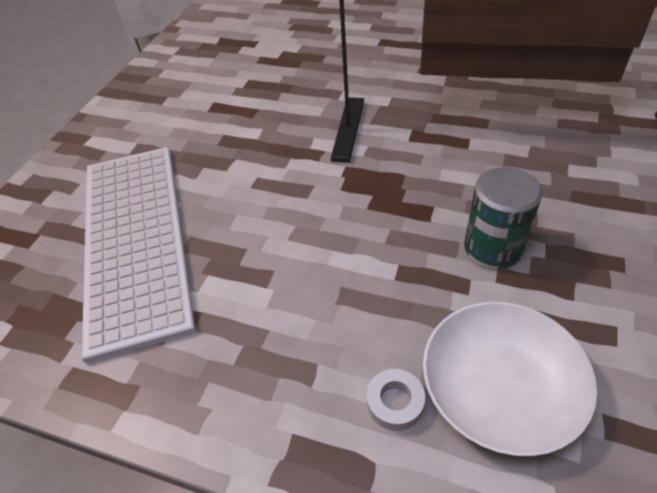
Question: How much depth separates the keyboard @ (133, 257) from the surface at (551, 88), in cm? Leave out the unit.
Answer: 20.0

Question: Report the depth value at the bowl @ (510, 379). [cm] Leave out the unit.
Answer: 55.2

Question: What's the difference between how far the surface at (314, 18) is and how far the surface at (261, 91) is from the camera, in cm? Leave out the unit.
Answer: 16.7

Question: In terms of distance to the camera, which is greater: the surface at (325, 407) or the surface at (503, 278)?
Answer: surface at (503, 278)

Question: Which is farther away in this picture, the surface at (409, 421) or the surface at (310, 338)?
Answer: surface at (310, 338)

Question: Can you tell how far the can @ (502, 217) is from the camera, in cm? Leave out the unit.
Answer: 57.8

